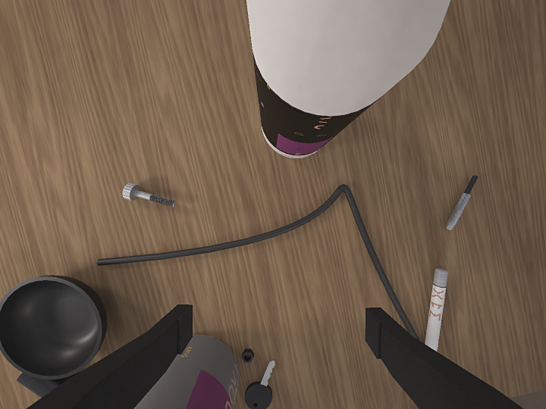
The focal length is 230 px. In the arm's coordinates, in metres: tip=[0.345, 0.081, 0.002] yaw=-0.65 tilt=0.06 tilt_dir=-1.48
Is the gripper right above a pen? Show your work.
Pen: pixel (436, 308)
Going straight down, the gripper lands at: (275, 280)
Offset right in the picture ≈ 0.141 m
Offset up in the picture ≈ -0.022 m
Picture right, in the arm's axes = (cos(yaw), sin(yaw)) = (cos(-0.65), sin(-0.65)) = (0.796, -0.605)
Picture up, in the arm's axes = (-sin(yaw), cos(yaw)) = (0.605, 0.796)
Move = offset right × picture right + offset up × picture up = 0.141 × (0.796, -0.605) + (-0.022) × (0.605, 0.796) = (0.099, -0.103) m
New position = tip + move = (0.345, 0.081) + (0.099, -0.103) = (0.444, -0.022) m
Length of the move = √(0.099² + (-0.103)²) = 0.143 m
Lined up (within 0.02 m)? 0.143 ≥ 0.02, so no
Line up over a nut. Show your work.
Nut: pixel (247, 358)
Going straight down, the gripper lands at: (275, 280)
Offset right in the picture ≈ -0.025 m
Offset up in the picture ≈ -0.071 m
Picture right, in the arm's axes = (cos(yaw), sin(yaw)) = (cos(-0.65), sin(-0.65)) = (0.796, -0.605)
Picture up, in the arm's axes = (-sin(yaw), cos(yaw)) = (0.605, 0.796)
Move = offset right × picture right + offset up × picture up = -0.025 × (0.796, -0.605) + (-0.071) × (0.605, 0.796) = (-0.063, -0.041) m
New position = tip + move = (0.345, 0.081) + (-0.063, -0.041) = (0.282, 0.040) m
Length of the move = √((-0.063)² + (-0.041)²) = 0.075 m
Lined up already (within 0.02 m)? 0.075 ≥ 0.02, so no
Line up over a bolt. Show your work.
Bolt: pixel (136, 192)
Going straight down, the gripper lands at: (275, 280)
Offset right in the picture ≈ -0.116 m
Offset up in the picture ≈ 0.079 m
Picture right, in the arm's axes = (cos(yaw), sin(yaw)) = (cos(-0.65), sin(-0.65)) = (0.796, -0.605)
Picture up, in the arm's axes = (-sin(yaw), cos(yaw)) = (0.605, 0.796)
Move = offset right × picture right + offset up × picture up = -0.116 × (0.796, -0.605) + 0.079 × (0.605, 0.796) = (-0.045, 0.133) m
New position = tip + move = (0.345, 0.081) + (-0.045, 0.133) = (0.300, 0.214) m
Length of the move = √((-0.045)² + 0.133²) = 0.140 m
Lined up already (within 0.02 m)? 0.140 ≥ 0.02, so no
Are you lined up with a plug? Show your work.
Plug: pixel (460, 205)
Going straight down, the gripper lands at: (275, 280)
Offset right in the picture ≈ 0.160 m
Offset up in the picture ≈ 0.069 m
Picture right, in the arm's axes = (cos(yaw), sin(yaw)) = (cos(-0.65), sin(-0.65)) = (0.796, -0.605)
Picture up, in the arm's axes = (-sin(yaw), cos(yaw)) = (0.605, 0.796)
Move = offset right × picture right + offset up × picture up = 0.160 × (0.796, -0.605) + 0.069 × (0.605, 0.796) = (0.169, -0.042) m
New position = tip + move = (0.345, 0.081) + (0.169, -0.042) = (0.514, 0.039) m
Length of the move = √(0.169² + (-0.042)²) = 0.174 m
Lined up (within 0.02 m)? 0.174 ≥ 0.02, so no
